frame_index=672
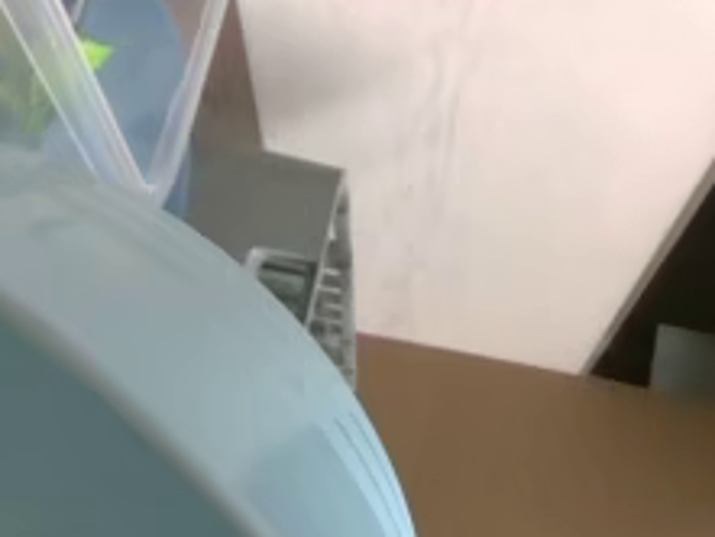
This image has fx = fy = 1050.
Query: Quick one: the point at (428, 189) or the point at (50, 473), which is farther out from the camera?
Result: point at (428, 189)
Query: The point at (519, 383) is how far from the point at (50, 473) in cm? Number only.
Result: 117.1
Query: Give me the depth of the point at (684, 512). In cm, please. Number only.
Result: 119.6
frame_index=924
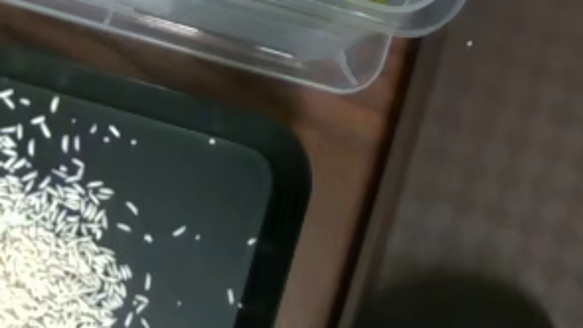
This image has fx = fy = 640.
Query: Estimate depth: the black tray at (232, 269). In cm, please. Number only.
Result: 28.3
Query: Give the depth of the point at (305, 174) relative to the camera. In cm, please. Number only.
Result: 26.2
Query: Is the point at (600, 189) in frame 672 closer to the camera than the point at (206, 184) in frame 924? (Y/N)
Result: N
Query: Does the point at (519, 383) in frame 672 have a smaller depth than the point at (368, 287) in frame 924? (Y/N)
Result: N
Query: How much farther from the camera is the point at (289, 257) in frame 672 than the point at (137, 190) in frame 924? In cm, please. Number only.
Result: 35.4
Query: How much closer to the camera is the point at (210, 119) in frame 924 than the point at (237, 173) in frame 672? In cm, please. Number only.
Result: 37.3
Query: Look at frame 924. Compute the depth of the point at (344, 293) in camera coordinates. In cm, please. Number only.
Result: 29.2
